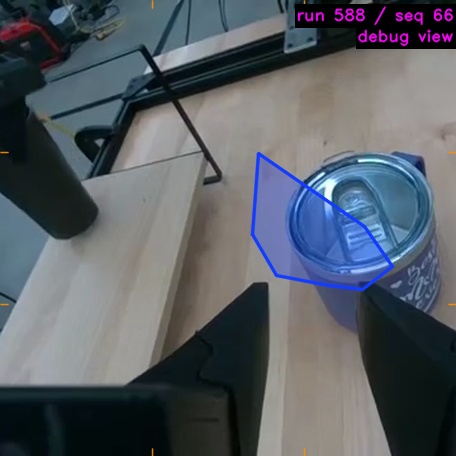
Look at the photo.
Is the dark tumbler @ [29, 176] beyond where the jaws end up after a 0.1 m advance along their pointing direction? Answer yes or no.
Yes
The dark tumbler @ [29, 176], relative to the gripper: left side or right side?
Left
